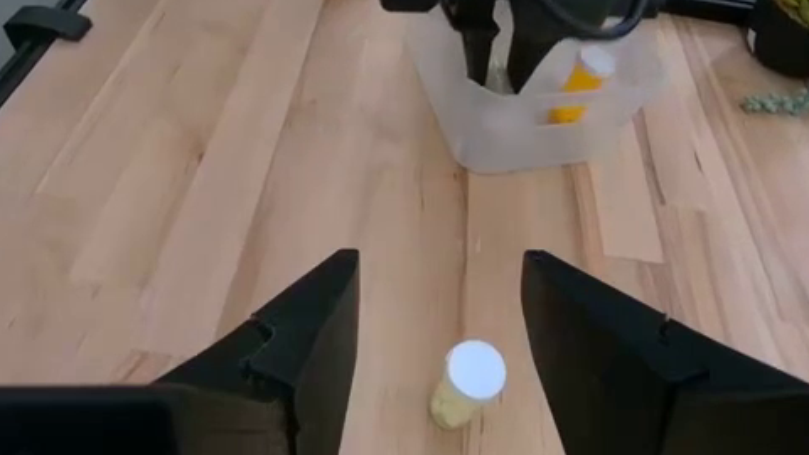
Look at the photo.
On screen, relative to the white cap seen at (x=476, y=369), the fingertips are higher.
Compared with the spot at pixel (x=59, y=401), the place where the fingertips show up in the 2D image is higher.
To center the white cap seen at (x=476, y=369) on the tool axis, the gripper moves 2.5 cm to the right and 10.9 cm down.
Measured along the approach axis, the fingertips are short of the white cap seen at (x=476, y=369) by 10.0 cm.
